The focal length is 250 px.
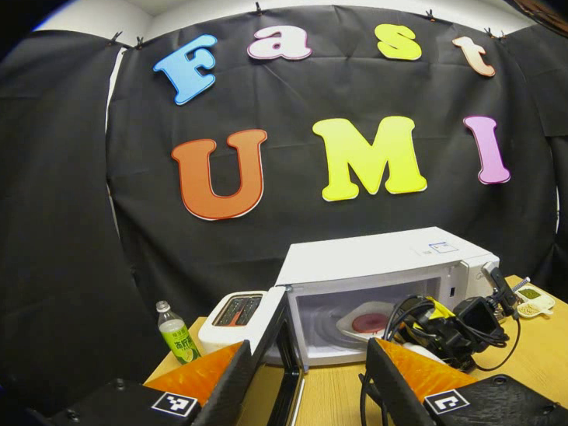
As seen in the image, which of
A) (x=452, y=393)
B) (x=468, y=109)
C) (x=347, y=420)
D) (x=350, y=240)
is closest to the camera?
(x=452, y=393)

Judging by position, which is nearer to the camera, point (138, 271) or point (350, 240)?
point (350, 240)

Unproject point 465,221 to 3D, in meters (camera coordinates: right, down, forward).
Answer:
(0.605, 0.020, 0.671)

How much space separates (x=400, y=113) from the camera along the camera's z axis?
0.710 meters

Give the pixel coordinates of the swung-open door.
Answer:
(278, 363)

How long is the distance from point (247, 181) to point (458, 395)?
725mm

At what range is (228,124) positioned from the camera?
2.389 ft

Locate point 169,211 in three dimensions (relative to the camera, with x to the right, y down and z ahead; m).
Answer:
(-0.364, -0.014, 0.727)

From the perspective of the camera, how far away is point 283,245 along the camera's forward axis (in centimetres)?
73.5

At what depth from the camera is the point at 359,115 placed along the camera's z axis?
0.720m

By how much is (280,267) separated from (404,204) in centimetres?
45.2

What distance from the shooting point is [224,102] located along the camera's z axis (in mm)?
725

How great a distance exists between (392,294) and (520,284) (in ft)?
1.096

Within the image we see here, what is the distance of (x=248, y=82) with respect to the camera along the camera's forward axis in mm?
719

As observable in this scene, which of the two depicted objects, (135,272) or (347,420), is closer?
(347,420)

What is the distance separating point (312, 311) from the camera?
563 millimetres

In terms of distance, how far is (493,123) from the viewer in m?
0.622

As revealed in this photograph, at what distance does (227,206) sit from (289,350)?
49.6 centimetres
